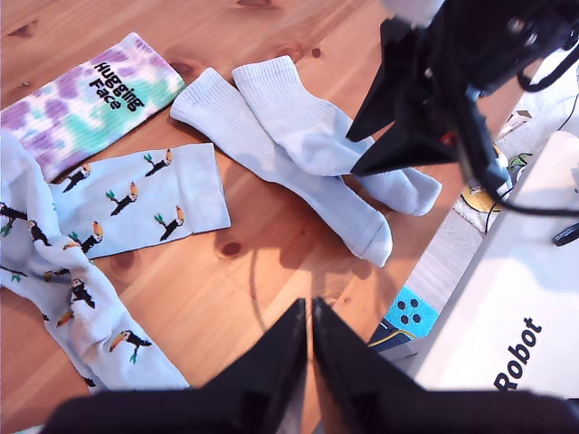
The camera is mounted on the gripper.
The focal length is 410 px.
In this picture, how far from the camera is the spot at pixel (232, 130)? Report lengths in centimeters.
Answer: Depth: 36.6 cm.
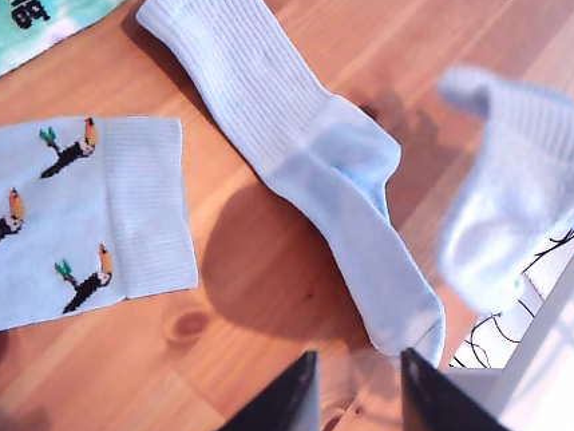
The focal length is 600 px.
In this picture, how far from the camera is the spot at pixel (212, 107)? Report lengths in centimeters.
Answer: Depth: 29.2 cm.
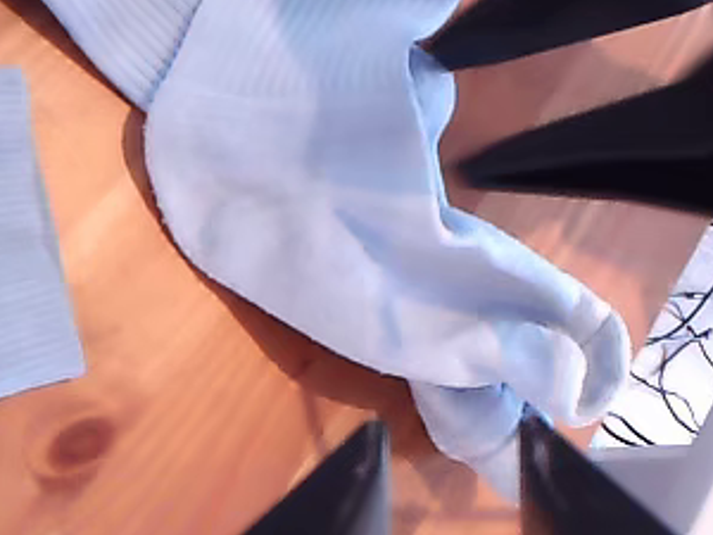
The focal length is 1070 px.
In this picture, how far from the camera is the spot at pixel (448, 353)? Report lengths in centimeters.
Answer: Depth: 30.1 cm.
